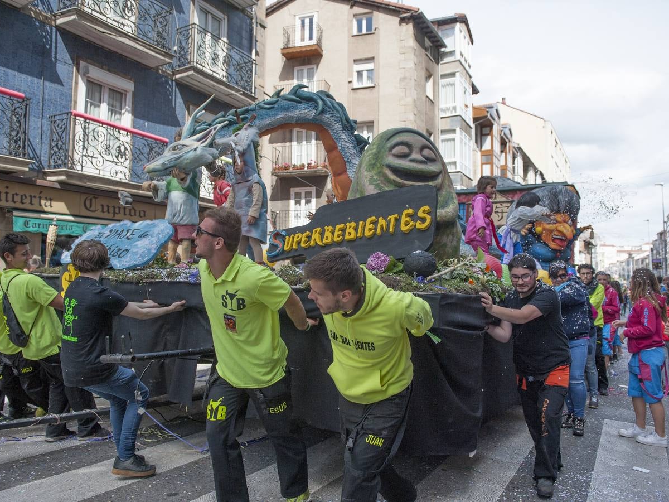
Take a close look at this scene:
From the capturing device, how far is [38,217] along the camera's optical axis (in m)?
12.0

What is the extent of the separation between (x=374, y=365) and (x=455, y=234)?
3077 mm

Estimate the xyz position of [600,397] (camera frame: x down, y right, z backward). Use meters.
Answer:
(2.12, 3.84, -7.40)

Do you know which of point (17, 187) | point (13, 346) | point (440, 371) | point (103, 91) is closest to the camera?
point (440, 371)

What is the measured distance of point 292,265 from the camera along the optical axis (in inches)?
234

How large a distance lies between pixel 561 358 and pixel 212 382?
252 centimetres

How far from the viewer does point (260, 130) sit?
714cm

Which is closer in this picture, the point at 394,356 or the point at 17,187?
the point at 394,356

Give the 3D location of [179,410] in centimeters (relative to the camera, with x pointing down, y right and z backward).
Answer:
(184, -179, -591)

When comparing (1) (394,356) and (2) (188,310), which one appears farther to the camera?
(2) (188,310)

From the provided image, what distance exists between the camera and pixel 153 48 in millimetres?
14311

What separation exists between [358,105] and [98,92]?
520 inches

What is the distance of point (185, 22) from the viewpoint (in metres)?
16.1

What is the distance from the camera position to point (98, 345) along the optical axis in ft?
12.7

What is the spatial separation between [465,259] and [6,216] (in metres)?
11.0

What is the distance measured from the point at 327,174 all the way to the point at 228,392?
66.5 feet

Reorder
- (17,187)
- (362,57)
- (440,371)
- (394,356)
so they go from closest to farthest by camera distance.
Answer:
(394,356), (440,371), (17,187), (362,57)

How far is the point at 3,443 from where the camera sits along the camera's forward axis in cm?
473

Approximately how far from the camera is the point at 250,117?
7.04 m

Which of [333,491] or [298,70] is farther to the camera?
[298,70]

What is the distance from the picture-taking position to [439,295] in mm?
3563

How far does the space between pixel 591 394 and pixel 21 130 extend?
495 inches

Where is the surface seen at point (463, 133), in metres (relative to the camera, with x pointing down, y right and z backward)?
(-6.42, 7.03, -27.95)
